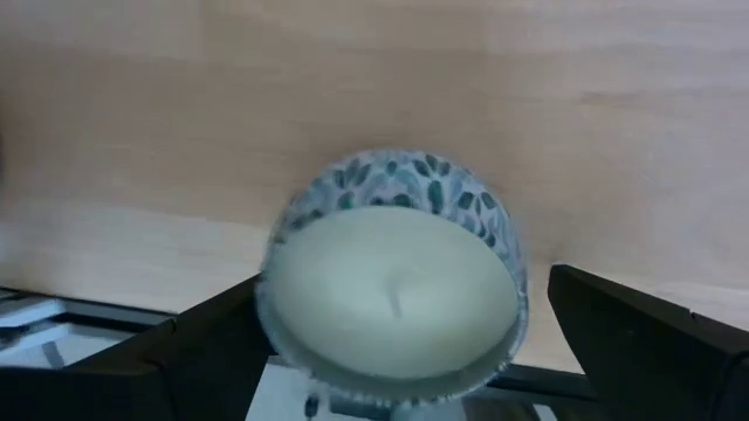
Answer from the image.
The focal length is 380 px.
Question: Tell me if the white candle @ [393, 296] is wider than 80 mm. (yes/no)
Answer: no

Question: Straight-line distance, the white candle @ [393, 296] to the blue-green patterned tealight tin @ [386, 177] in mm? Roughly is fine. Tell me briefly.
Answer: ~29 mm

